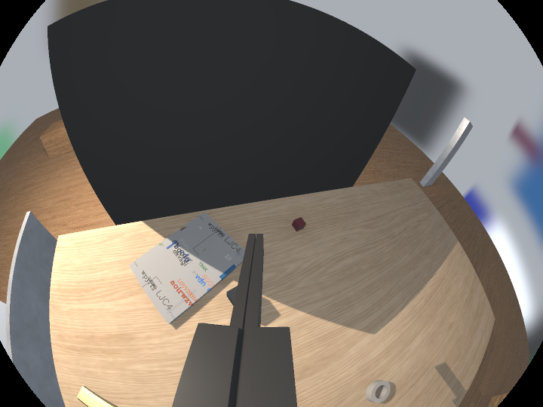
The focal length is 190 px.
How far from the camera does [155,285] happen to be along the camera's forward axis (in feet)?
0.93

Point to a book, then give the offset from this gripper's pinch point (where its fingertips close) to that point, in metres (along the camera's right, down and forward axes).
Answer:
[187,266], offset (-0.150, 0.093, 0.194)

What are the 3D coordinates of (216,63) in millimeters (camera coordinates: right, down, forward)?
(-152, -389, 410)

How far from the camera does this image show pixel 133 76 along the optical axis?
0.33 m

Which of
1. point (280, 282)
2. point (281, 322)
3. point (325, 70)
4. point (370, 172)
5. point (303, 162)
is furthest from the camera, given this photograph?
point (370, 172)

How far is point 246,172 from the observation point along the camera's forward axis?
0.79 meters

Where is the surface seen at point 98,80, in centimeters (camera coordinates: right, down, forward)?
(-47.1, -33.6, 27.8)

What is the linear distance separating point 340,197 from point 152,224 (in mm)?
524

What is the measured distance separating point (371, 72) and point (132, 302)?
3.400 feet

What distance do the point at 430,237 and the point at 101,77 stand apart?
1187 millimetres

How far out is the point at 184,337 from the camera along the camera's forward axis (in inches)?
9.65

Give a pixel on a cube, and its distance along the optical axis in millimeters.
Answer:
[299, 224], 431 millimeters

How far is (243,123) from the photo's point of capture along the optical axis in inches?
23.76

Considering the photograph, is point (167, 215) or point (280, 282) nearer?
point (280, 282)

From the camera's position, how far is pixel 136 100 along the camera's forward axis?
1.274ft

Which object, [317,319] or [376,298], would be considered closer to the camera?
[317,319]

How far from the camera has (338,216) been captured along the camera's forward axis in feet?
1.65

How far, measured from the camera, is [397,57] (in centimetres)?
52.1

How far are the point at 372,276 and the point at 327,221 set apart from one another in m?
0.19
